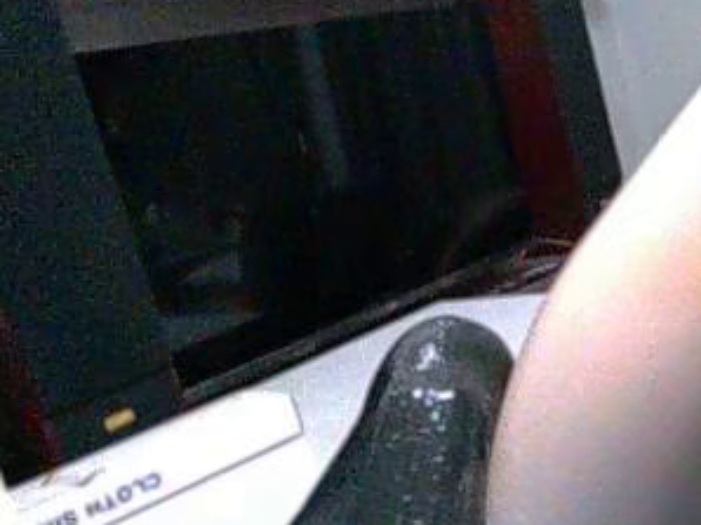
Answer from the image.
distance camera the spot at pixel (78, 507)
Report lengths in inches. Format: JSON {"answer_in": 45.6}
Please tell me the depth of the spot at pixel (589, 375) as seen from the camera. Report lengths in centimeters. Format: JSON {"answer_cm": 5.8}
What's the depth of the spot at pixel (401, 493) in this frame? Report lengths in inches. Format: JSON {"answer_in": 2.5}
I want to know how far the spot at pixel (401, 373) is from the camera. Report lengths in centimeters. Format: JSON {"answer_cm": 8.0}
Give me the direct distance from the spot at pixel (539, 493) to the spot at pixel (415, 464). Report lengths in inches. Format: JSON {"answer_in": 0.4}
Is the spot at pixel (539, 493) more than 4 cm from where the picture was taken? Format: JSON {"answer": true}
